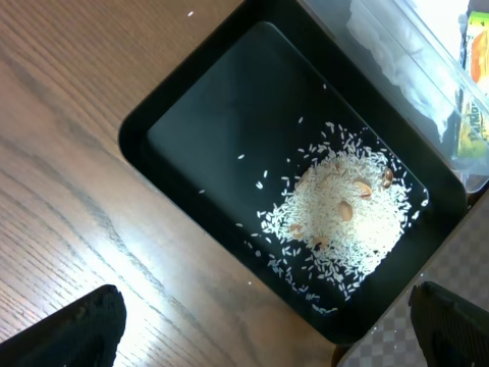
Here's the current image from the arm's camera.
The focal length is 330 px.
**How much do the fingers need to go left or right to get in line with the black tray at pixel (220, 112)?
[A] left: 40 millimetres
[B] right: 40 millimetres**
[A]

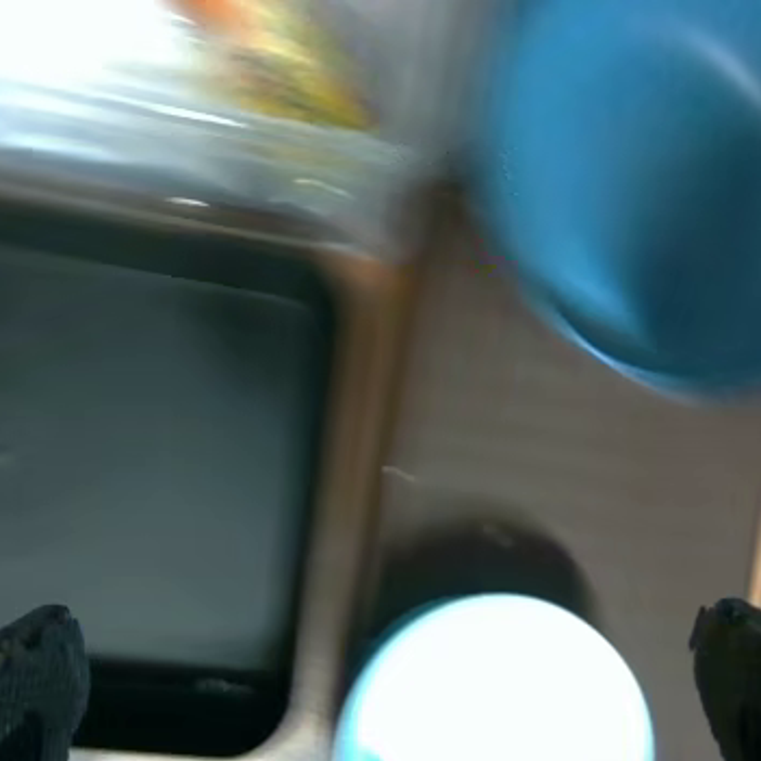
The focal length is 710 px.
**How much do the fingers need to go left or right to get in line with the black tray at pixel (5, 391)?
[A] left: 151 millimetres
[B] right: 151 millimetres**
[A]

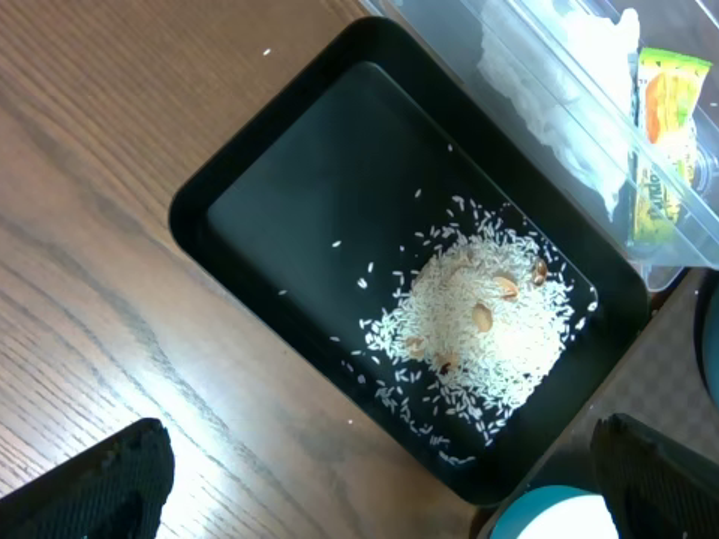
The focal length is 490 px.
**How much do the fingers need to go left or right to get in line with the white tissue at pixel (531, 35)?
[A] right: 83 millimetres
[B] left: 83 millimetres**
[A]

